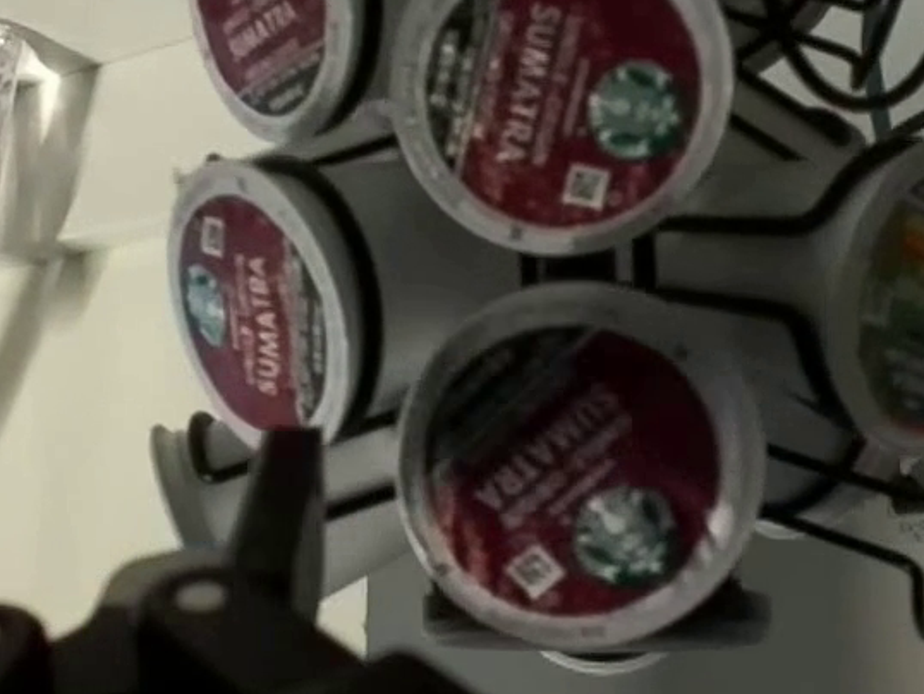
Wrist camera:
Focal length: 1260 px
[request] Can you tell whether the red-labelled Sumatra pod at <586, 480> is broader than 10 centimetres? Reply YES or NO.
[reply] NO
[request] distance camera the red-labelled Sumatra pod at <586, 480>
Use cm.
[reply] 16.8
